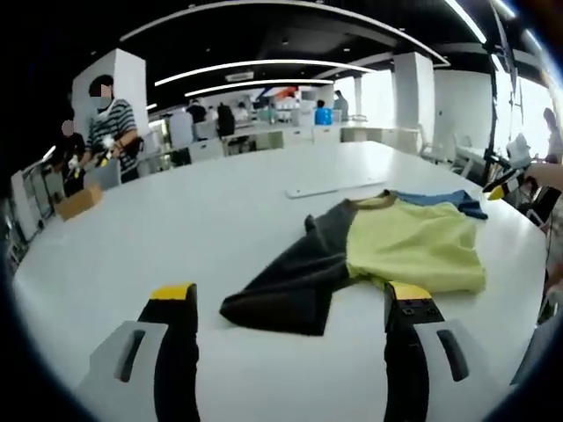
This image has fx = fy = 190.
Could you estimate how far the surface at [251, 193] is from the camera? I need it in cm. Answer: 48.7
hey which is further back, the surface at [152, 109] or the surface at [266, 299] Answer: surface at [152, 109]
Camera-to-surface at [178, 130] range? I need it in cm. Answer: 178.4
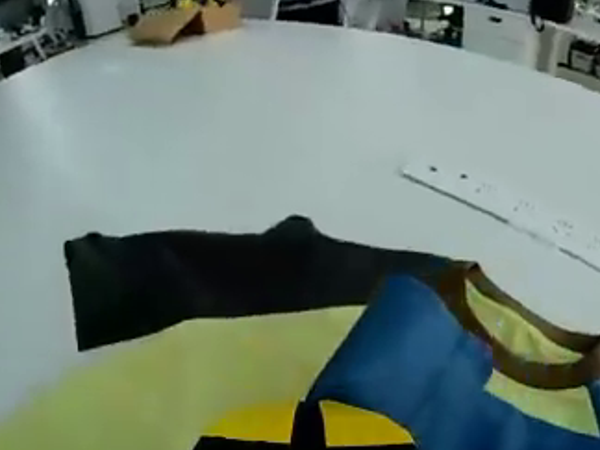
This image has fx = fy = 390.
Could you estimate how far the surface at [93, 47] is from the camera? I need it in cm. Answer: 124.2
hey which is further back, the surface at [515, 25] or the surface at [62, 49] Answer: surface at [62, 49]
Camera-to-surface at [306, 362] range? I need it in cm. Answer: 21.5
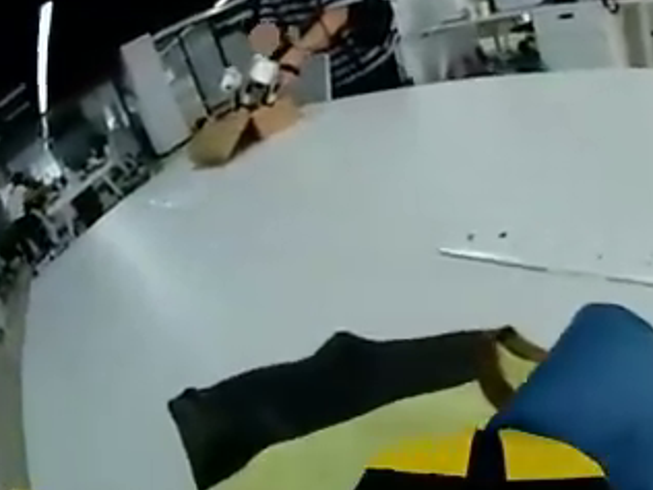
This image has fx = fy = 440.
Could you estimate how far the surface at [385, 27] is from the camera? I need it in cm. Answer: 140.7
hey which is further back, the surface at [327, 462] or the surface at [406, 290] Answer: surface at [406, 290]
Camera-to-surface at [451, 383] range? I need it in cm. Answer: 29.8
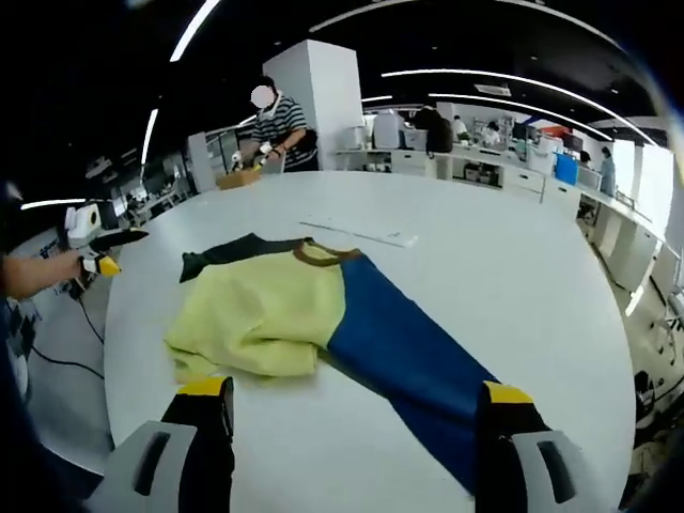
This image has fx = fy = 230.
Could you estimate how far the surface at [405, 139] is from the camera? I need it in cm. Answer: 205.2
hey which is further back, the surface at [186, 344] or the surface at [429, 421] Answer: surface at [186, 344]
Camera-to-surface at [415, 279] range? I need it in cm. Answer: 32.4
